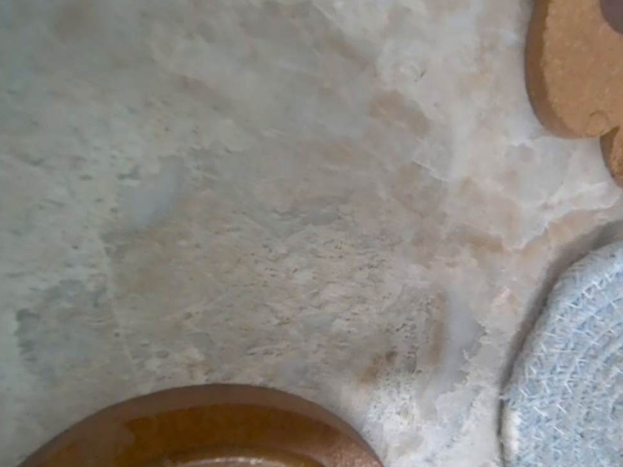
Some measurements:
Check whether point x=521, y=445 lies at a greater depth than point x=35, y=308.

yes

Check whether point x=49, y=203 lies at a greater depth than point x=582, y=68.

no

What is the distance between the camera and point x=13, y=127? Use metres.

0.098

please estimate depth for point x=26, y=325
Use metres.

0.097

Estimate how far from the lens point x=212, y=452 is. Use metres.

0.097

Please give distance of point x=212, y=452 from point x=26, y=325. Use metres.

0.044

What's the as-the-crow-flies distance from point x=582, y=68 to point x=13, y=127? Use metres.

0.138

